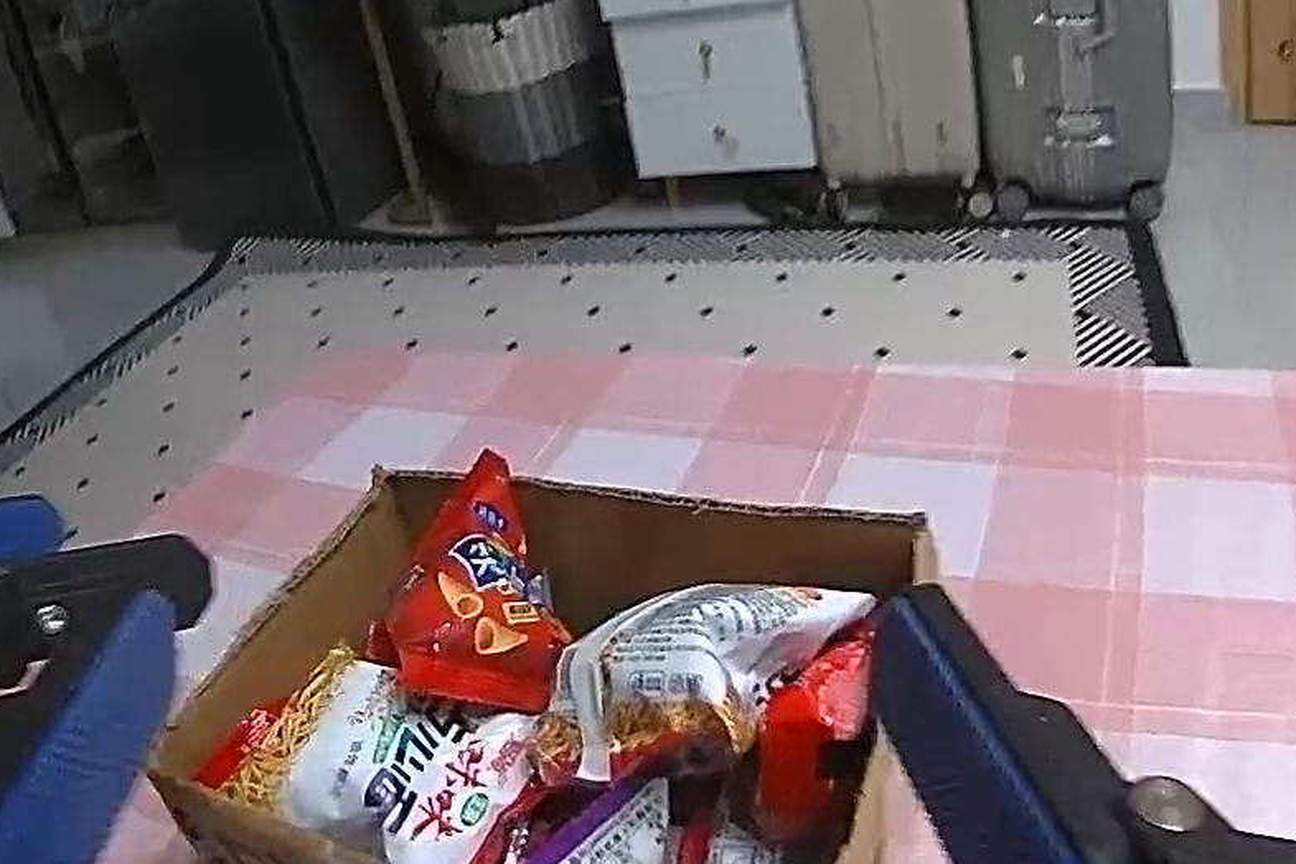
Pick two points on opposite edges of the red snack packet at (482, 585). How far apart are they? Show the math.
Physical span: about 5.0 cm
Opposite edges: (415, 553), (559, 622)
Span in pixels = sqrt((559 - 415)^2 + (622 - 553)^2) = 160 px
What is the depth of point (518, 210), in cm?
213.4
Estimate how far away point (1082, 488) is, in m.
0.416
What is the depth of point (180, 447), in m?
1.649
